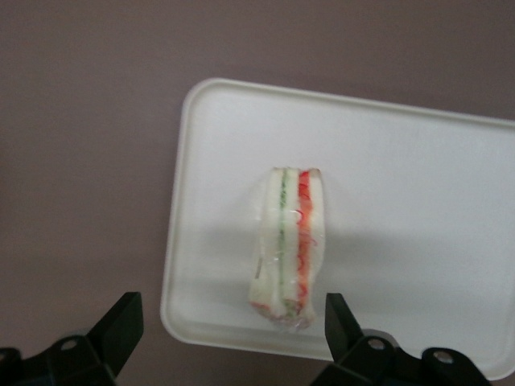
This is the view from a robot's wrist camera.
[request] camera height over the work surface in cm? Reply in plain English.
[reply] It's 31.4 centimetres up.
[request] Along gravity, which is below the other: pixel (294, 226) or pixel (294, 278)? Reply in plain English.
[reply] It's pixel (294, 226).
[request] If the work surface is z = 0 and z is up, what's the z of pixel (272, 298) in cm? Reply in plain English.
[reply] It's 8.5 centimetres up.
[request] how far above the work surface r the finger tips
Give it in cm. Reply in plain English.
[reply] I'd estimate 15.6 centimetres.
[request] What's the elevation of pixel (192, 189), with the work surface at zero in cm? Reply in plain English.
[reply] Its height is 0.0 centimetres.
